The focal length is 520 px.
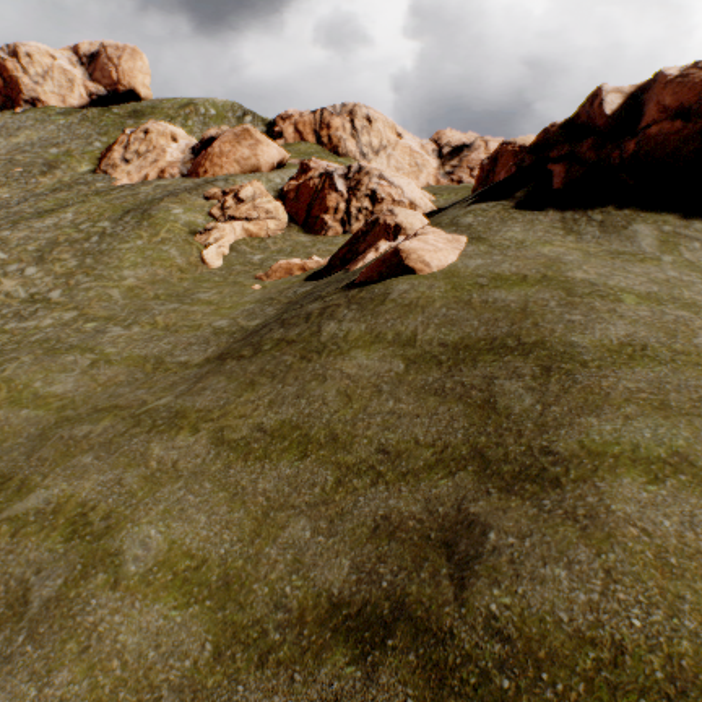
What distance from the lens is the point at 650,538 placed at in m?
6.94

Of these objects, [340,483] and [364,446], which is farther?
[364,446]

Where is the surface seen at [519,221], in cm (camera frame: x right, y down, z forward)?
(614, -480, 1871)

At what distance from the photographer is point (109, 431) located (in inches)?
518

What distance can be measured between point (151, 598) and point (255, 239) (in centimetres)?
2910

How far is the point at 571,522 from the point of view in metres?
7.43

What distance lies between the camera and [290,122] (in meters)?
68.8

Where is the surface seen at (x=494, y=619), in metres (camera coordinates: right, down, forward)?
(1.68, 3.09, 6.60)

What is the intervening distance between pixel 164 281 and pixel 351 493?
22.2 m

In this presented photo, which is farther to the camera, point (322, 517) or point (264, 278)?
point (264, 278)

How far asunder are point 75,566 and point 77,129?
75284 mm

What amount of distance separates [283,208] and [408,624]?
3625 centimetres

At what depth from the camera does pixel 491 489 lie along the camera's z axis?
340 inches

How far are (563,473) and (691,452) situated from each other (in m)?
1.87

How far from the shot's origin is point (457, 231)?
19.1m

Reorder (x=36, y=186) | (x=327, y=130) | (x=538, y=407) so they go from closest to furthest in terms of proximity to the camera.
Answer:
(x=538, y=407)
(x=36, y=186)
(x=327, y=130)

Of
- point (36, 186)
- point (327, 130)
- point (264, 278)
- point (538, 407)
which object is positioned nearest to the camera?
point (538, 407)

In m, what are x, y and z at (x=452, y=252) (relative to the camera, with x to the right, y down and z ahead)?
(3.32, -3.30, 16.84)

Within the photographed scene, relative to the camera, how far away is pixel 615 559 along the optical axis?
6.76 m

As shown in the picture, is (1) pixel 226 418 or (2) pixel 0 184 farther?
(2) pixel 0 184

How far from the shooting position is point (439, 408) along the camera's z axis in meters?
10.9

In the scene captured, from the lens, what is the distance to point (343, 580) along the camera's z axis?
321 inches

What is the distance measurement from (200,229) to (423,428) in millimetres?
27798
